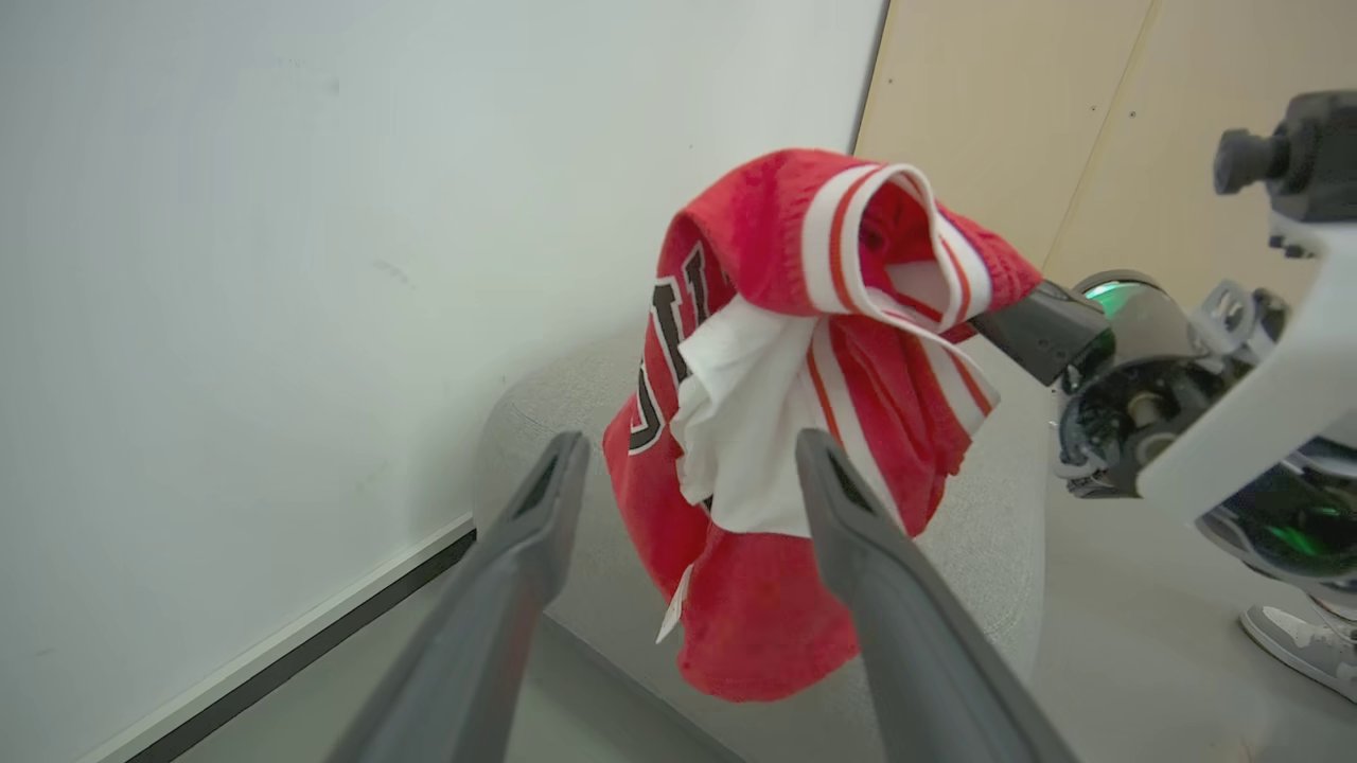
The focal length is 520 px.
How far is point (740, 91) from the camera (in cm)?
94.6
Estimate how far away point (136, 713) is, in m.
0.446
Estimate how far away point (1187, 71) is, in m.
0.919
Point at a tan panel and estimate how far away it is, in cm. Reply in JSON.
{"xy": [1060, 106], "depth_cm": 110.4}
